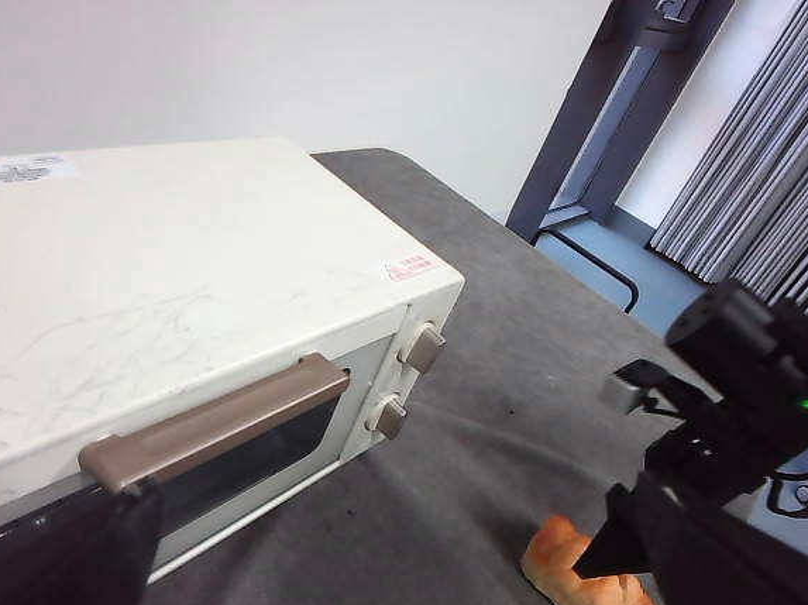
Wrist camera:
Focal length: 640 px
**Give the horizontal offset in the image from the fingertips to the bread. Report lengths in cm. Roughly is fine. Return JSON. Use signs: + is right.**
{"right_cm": 14}

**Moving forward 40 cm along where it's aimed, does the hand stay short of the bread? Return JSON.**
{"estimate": false}

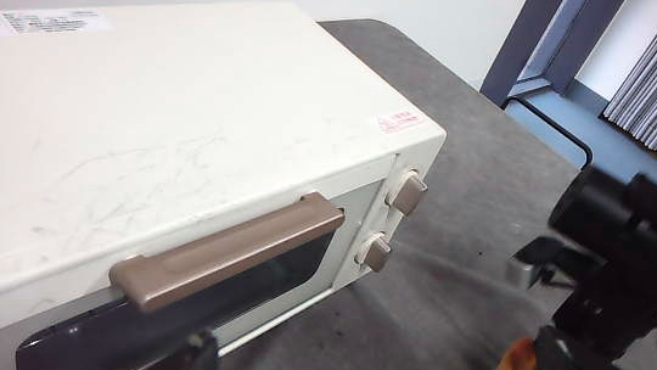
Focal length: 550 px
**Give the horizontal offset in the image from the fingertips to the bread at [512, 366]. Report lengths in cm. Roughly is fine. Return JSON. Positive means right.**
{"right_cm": 12}

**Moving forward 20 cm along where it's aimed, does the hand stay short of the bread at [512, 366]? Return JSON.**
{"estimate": true}

